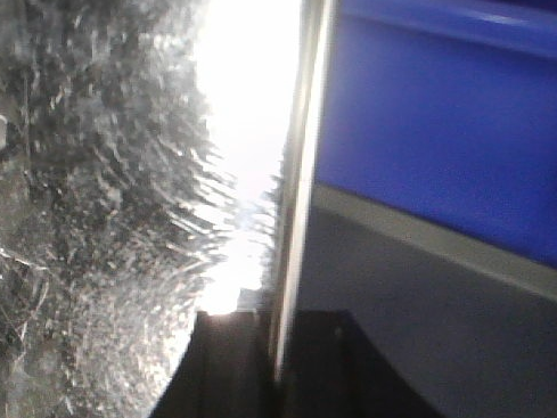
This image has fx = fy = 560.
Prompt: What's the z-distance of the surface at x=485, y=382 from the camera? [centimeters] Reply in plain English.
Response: Estimated at 33.7 centimetres.

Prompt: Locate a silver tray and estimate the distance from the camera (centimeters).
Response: x=73, y=229, 14.1 centimetres

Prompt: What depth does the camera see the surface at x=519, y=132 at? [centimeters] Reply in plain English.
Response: 30.9 centimetres, roughly.

